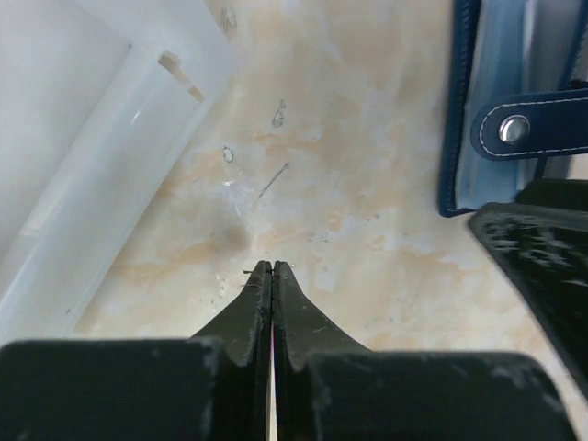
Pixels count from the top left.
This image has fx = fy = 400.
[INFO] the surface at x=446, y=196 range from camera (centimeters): 20
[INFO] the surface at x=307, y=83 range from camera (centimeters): 16
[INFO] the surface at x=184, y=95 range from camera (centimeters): 10
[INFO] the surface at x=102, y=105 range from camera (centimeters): 13
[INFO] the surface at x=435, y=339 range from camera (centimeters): 23
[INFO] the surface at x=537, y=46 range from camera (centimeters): 18
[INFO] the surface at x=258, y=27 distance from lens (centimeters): 14
